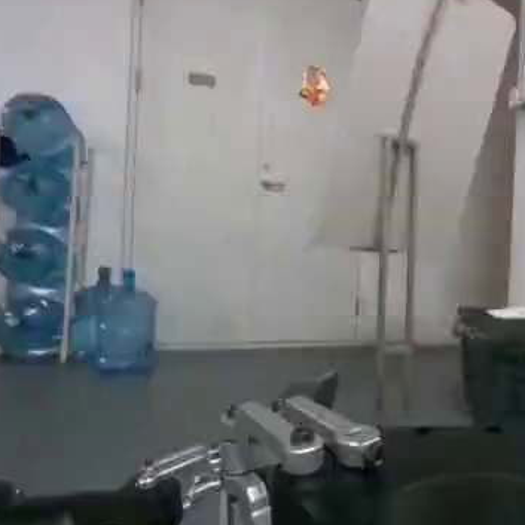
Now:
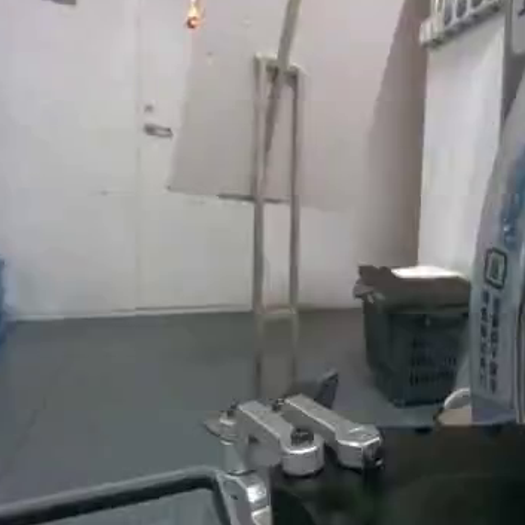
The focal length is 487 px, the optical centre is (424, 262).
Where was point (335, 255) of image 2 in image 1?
[425, 296]
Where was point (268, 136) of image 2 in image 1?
[390, 197]
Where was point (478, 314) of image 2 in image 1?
out of view
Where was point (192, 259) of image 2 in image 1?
[299, 299]
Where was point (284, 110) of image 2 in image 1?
[403, 176]
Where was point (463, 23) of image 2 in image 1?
out of view
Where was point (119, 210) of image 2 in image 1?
[241, 256]
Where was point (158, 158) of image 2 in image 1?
[275, 210]
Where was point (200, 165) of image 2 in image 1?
[336, 224]
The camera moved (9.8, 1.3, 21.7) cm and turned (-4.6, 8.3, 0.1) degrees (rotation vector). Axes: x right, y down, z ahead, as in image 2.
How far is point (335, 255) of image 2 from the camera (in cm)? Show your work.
Match in image 1: (425, 296)
Lens distortion: small
With the camera's turn undone = (425, 296) rotated by (4.6, -8.3, -0.1) degrees = (354, 257)
Disparity in x = 354 - 335 = 19 px
Pixels from centre = 354 - 424 = -70 px
Depth = (focal length · move right - pixels from centre · move ahead) / disparity = (487 · 9.8 - (-70) · 21.7) / 19 = (4772.6 - (-1519)) / 19 = 6291.6 / 19 = 331.1 cm
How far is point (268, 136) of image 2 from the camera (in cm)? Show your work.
Match in image 1: (390, 197)
Lens distortion: small
With the camera's turn undone = (390, 197) rotated by (4.6, -8.3, -0.1) degrees = (317, 155)
Disparity in x = 317 - 268 = 49 px
Pixels from centre = 317 - 424 = -107 px
Depth = (focal length · move right - pixels from centre · move ahead) / disparity = (487 · 9.8 - (-107) · 21.7) / 49 = (4772.6 - (-2321.9)) / 49 = 7094.5 / 49 = 144.8 cm
